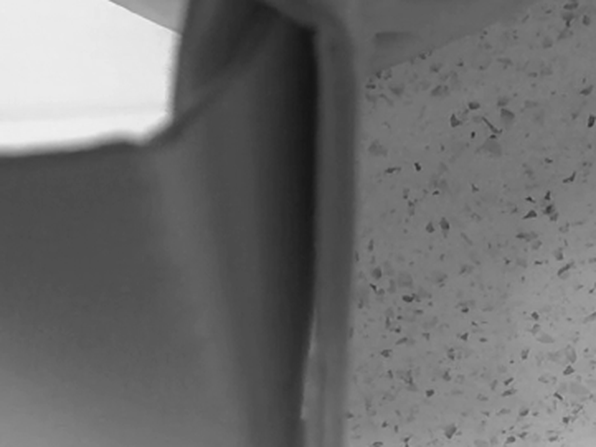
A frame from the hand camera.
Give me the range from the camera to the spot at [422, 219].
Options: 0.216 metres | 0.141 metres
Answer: 0.141 metres
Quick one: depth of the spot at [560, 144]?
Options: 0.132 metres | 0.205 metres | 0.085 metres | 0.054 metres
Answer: 0.132 metres
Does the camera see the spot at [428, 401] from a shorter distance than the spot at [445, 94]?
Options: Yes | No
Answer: No
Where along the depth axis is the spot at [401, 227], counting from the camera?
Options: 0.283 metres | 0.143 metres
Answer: 0.143 metres
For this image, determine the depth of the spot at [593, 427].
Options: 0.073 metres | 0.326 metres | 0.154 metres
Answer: 0.154 metres
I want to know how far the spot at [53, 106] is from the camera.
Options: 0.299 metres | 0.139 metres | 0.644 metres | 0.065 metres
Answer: 0.139 metres
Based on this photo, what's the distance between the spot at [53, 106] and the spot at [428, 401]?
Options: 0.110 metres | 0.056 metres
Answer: 0.110 metres
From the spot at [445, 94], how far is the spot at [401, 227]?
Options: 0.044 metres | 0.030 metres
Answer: 0.030 metres
